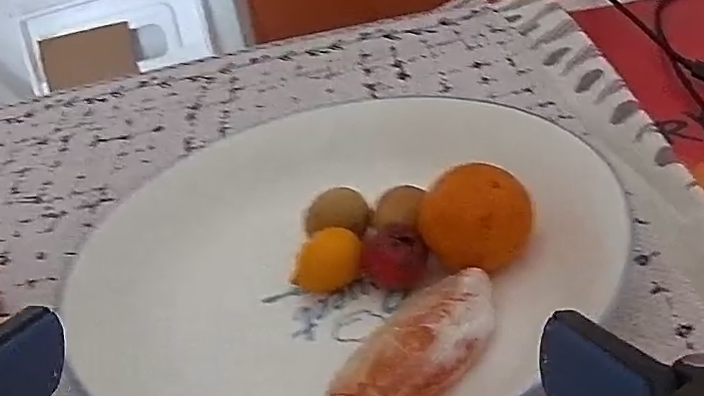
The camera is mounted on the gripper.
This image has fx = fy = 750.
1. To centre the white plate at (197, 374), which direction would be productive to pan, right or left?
Left.
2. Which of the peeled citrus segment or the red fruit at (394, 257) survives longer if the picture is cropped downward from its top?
The peeled citrus segment.
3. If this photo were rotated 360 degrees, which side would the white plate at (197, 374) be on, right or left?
Left.
